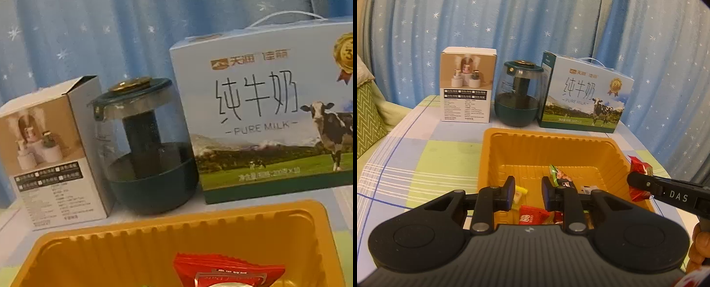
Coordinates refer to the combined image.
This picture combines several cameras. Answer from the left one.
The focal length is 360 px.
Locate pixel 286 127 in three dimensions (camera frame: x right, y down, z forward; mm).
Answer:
(127, -21, 412)

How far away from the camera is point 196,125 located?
431 millimetres

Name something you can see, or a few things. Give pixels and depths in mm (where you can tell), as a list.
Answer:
- dark green glass jar (147, 148)
- humidifier box (52, 158): 478 mm
- pure-milk carton (296, 109): 403 mm
- orange plastic tray (110, 239): 320 mm

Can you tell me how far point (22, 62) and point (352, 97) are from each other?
32.41 inches

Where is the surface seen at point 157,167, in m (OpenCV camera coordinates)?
(-0.024, 0.029, 0.456)

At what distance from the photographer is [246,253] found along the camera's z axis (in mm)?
293

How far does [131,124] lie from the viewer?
45.6 cm

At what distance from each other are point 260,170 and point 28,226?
368 mm

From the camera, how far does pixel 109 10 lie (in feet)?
2.446

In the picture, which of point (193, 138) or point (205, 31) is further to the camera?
point (205, 31)

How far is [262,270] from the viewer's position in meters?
0.135

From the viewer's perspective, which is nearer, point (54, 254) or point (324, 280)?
point (324, 280)

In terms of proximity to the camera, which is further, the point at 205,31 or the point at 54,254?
the point at 205,31

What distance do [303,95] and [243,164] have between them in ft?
0.363

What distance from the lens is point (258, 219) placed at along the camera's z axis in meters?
0.284

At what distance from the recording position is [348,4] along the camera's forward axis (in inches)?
22.57

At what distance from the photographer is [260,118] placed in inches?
16.30

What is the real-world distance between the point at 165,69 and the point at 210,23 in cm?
13.2
